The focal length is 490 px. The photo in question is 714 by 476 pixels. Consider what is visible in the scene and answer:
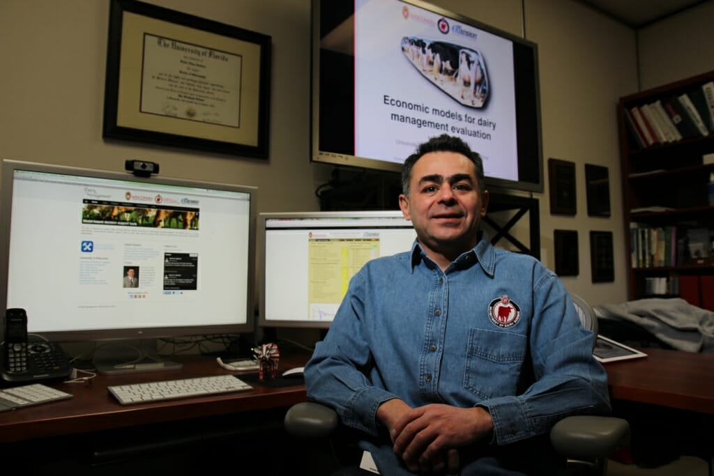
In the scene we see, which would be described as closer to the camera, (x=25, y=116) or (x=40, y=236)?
(x=40, y=236)

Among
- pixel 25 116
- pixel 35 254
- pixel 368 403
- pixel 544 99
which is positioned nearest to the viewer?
pixel 368 403

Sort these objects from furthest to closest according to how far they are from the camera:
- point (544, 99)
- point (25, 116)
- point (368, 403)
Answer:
point (544, 99) > point (25, 116) > point (368, 403)

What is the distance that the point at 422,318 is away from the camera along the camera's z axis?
1081mm

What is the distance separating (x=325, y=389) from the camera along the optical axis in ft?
3.33

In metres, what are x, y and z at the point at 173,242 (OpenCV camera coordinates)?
(-0.52, 0.01, 1.41)

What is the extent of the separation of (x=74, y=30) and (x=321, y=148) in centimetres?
86

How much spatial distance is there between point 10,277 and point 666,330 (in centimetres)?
221

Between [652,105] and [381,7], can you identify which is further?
[652,105]

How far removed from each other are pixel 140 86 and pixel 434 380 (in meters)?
1.35

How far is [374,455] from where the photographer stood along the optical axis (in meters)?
0.98

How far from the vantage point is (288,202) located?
6.31 feet

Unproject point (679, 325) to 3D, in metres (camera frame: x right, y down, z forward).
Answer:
(1.24, 0.34, 1.90)

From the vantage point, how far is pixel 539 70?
2.82 meters

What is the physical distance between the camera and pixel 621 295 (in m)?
3.14

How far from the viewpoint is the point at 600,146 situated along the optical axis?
315 centimetres

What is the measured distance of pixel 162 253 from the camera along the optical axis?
139 cm

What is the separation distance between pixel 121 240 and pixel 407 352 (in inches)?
32.7

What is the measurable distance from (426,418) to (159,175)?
1.24 m

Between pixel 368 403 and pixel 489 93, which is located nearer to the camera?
pixel 368 403

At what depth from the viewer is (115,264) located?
1.33 meters

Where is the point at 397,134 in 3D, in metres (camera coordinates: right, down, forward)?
(0.16, -0.40, 1.94)

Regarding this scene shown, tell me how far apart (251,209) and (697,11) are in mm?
3321
